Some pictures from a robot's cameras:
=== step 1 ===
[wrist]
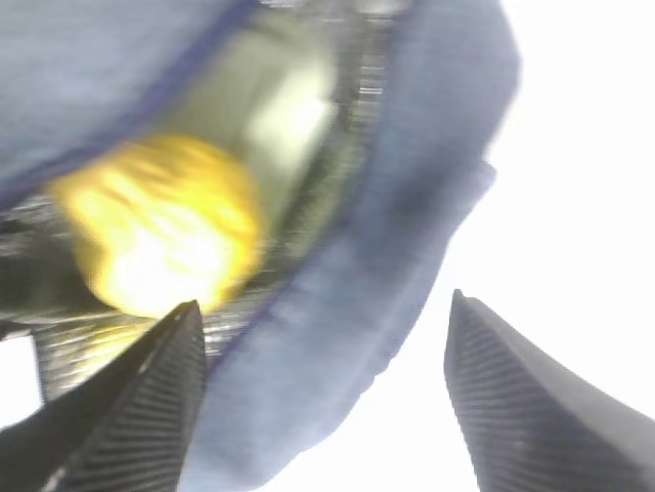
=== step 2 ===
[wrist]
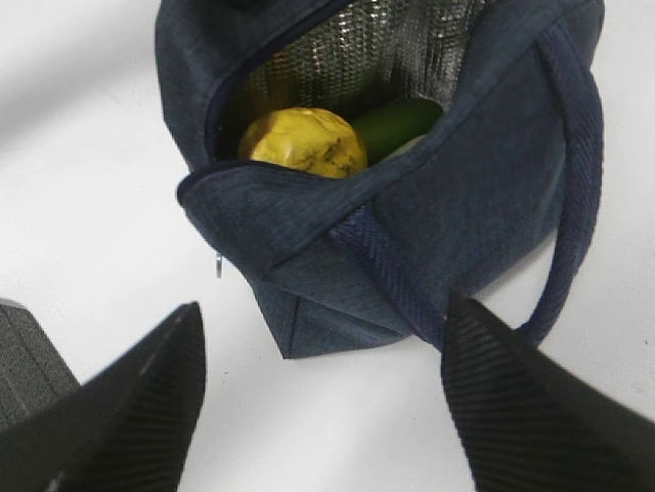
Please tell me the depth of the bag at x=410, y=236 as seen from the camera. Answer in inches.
approx. 7.6 inches

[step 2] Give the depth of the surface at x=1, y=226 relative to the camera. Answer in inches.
approx. 15.7 inches

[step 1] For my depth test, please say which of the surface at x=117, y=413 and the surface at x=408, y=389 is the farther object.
the surface at x=408, y=389

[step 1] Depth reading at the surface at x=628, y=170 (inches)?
approx. 11.0 inches

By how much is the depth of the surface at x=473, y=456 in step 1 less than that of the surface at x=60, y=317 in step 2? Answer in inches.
9.9 inches

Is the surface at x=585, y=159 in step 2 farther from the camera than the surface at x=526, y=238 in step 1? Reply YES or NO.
NO

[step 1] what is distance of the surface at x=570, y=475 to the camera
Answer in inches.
approx. 2.6 inches

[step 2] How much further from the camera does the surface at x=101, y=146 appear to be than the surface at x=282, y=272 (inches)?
approx. 9.8 inches

